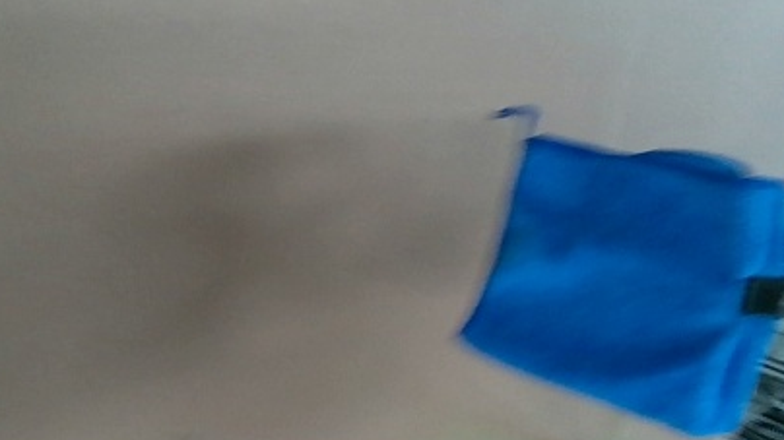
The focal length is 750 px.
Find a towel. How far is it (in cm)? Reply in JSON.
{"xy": [635, 287], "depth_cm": 43.6}
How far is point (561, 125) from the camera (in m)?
0.846
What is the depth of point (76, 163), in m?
0.505
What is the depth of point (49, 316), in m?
0.530
